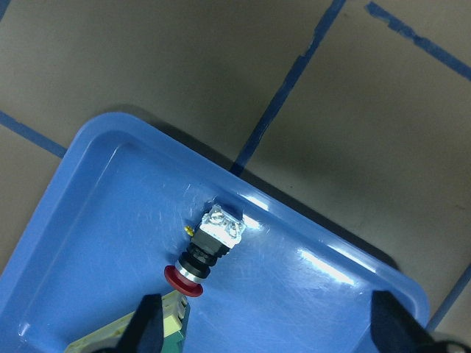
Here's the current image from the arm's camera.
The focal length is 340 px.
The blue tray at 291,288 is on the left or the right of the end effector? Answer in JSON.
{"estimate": "right"}

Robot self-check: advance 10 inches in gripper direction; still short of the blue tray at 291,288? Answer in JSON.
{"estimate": false}

